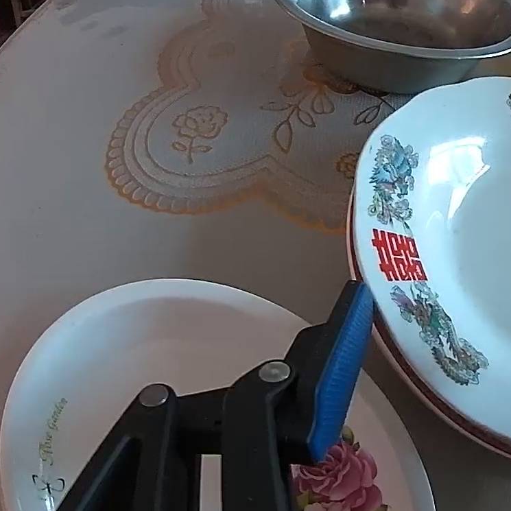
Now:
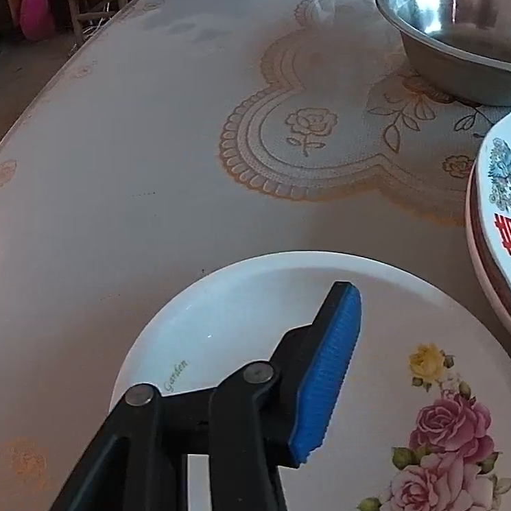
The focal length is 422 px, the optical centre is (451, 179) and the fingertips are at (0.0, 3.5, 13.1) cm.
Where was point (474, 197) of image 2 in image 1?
[352, 209]
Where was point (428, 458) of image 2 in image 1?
[311, 508]
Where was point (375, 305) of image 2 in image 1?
[233, 338]
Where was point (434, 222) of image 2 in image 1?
[323, 232]
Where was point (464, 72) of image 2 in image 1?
[365, 59]
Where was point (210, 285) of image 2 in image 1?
[77, 318]
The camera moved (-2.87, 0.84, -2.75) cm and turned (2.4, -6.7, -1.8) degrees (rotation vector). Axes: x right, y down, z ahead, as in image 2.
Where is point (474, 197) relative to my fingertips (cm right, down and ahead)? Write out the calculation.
Same point in image 1: (352, 209)
Lens distortion: small
Corrected for the turn = (352, 209) rotated by (-2.4, 6.7, 1.8) degrees = (401, 224)
Disparity in x = 401 - 474 = -73 px
Pixels from centre = 401 - 451 = -50 px
Depth = (focal length * move right - pixels from centre * move ahead) / disparity = (422 * (-2.87) - (-50) * (-2.75)) / (-73) = (-1211.14 - 137.5) / (-73) = -1348.64 / (-73) = 18.5 cm
Right of the camera = (x - centre x) * depth / focal length = (474 - 451) * 18.5 / 422 = 1.0 cm
Down from the camera = (y - centre y) * depth / focal length = (197 - 179) * 18.5 / 422 = 0.8 cm
From the fingertips = (right, down, depth) - fingertips = (1.0, 0.8, 18.5) - (0.0, 3.5, 13.1) = (1.0, -2.7, 5.4) cm
Is that point where the fingertips would close? no
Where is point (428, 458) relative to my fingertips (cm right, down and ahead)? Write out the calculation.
Same point in image 1: (311, 508)
Lens distortion: too large to triangulate
Depth by eye: about 12.6 cm
Right of the camera: about -0.8 cm
Down from the camera: about 9.9 cm
From the fingertips = (right, down, depth) - fingertips = (-0.8, 9.9, 12.6) - (0.0, 3.5, 13.1) = (-0.8, 6.4, -0.5) cm
Is that point where the fingertips would close? no
